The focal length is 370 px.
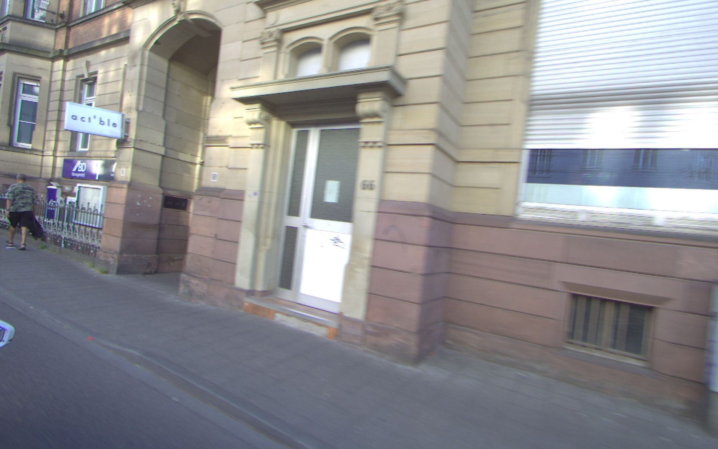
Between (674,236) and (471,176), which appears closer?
(674,236)

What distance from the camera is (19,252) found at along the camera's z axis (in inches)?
332

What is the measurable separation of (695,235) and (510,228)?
5.85 feet

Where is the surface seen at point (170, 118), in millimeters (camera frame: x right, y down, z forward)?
(-4274, -2515, 8282)

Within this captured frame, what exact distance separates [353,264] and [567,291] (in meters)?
2.54

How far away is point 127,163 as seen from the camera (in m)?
7.72

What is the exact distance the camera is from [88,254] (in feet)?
32.9

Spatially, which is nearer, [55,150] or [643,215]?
[643,215]

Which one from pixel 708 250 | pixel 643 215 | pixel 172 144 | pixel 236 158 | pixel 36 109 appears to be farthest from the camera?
pixel 36 109

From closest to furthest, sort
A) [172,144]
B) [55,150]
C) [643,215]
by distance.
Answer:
[643,215] → [172,144] → [55,150]

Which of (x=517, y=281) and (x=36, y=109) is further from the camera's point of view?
(x=36, y=109)

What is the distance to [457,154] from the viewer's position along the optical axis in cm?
492

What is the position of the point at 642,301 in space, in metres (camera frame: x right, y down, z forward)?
(3.00, 0.68, 3.92)

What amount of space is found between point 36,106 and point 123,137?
11.0 m

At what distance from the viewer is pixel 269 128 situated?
18.2 ft

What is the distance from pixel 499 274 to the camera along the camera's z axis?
15.2ft

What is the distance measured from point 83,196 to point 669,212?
12.8m

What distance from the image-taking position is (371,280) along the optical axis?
450 cm

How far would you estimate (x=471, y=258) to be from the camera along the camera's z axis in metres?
4.81

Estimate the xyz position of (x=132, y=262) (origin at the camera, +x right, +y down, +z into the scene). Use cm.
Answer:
(-475, 57, 767)

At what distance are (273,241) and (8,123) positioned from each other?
11.8 m

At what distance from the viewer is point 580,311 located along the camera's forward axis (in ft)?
14.2

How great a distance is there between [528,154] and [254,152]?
388 centimetres
